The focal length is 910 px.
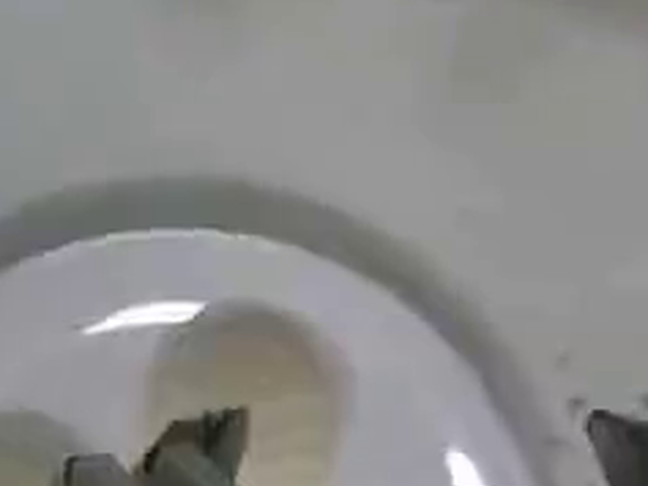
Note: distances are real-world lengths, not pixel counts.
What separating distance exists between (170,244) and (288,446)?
101 mm

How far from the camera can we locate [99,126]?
1.311ft

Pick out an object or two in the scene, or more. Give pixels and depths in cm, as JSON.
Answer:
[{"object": "plate", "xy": [397, 326], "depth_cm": 40.2}]

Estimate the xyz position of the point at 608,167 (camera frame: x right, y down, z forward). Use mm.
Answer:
(139, -36, 432)

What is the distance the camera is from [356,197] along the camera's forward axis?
0.414m

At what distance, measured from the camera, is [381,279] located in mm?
412

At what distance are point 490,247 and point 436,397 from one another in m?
0.074

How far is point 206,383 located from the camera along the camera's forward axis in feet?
1.294

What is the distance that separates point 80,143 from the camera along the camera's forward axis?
398mm

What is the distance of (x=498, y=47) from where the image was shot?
429mm

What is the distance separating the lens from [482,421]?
40.4cm

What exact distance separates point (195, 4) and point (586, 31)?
18.8cm

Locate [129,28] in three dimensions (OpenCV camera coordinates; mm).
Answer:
(-85, -95, 405)

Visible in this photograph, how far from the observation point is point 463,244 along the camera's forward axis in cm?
41.9

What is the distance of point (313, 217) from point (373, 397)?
0.085 m
